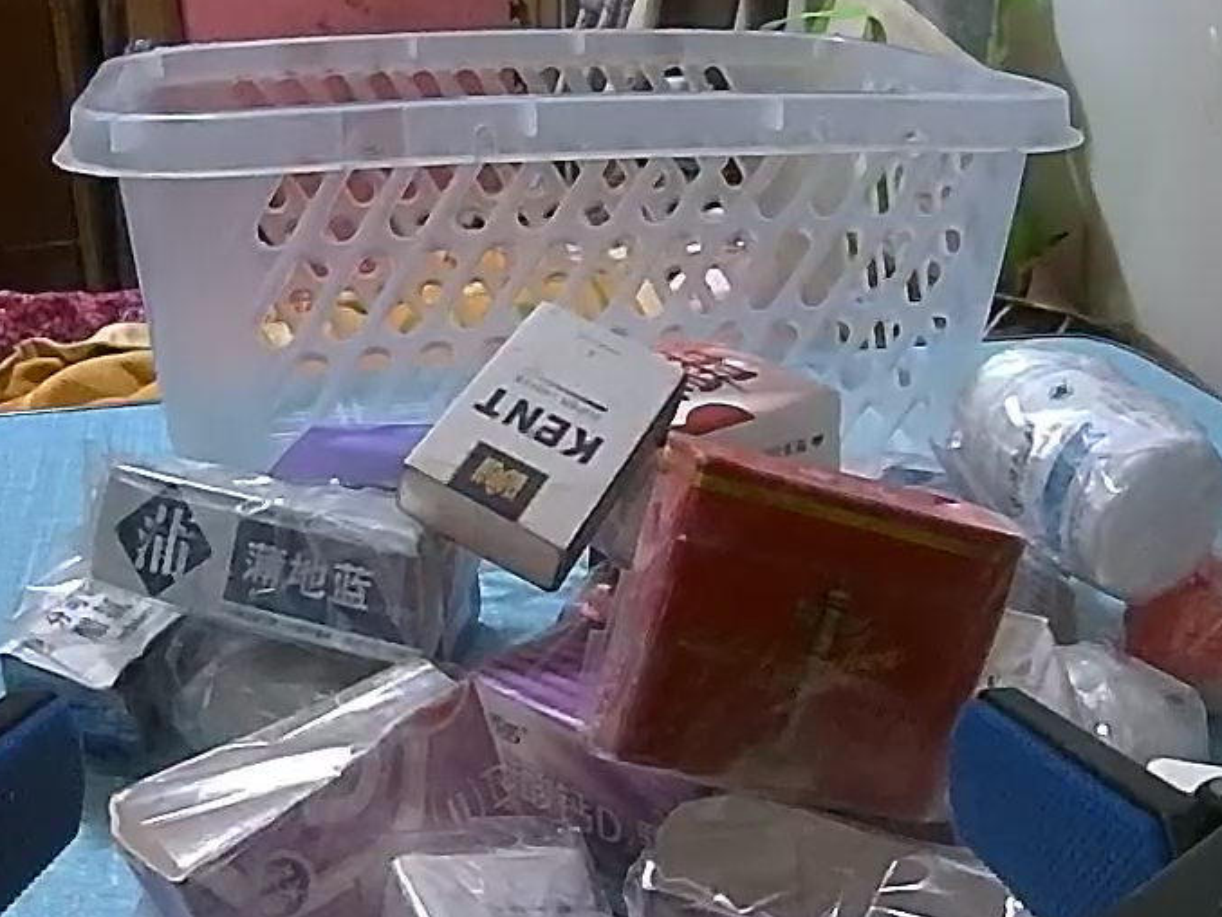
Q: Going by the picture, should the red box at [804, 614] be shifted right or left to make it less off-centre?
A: Left
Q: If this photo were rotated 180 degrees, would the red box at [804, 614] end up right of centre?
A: No
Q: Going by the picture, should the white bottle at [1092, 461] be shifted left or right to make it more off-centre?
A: Right
